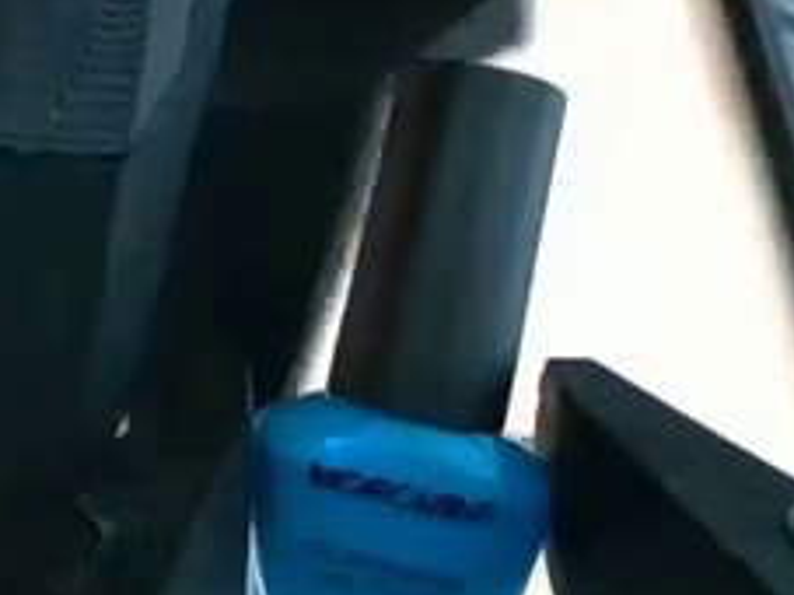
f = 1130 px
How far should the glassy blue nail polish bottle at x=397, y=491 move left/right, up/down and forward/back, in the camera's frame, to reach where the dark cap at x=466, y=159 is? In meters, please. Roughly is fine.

Right: 0.01 metres; up: 0.03 metres; forward: 0.01 metres

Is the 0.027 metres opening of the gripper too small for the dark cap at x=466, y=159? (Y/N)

N

